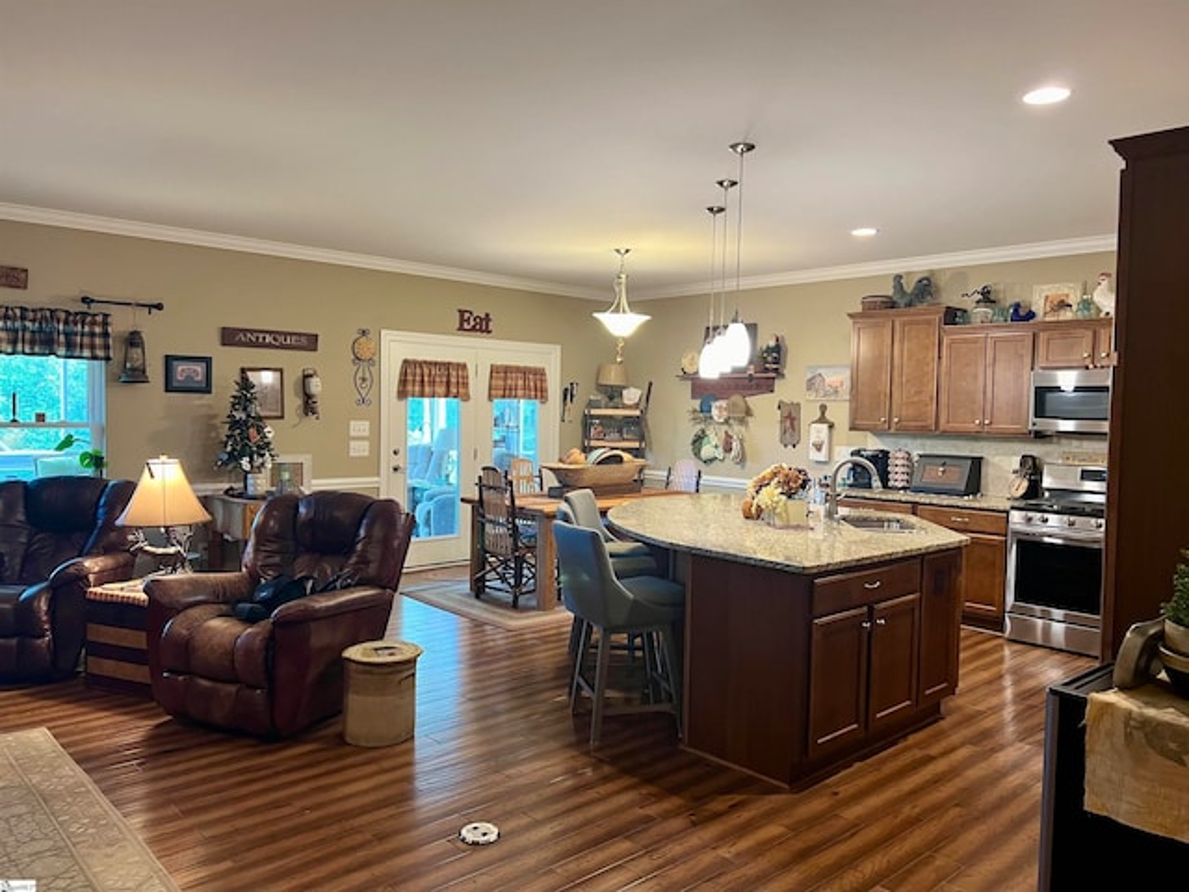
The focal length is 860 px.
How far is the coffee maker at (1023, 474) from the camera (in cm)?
604.3
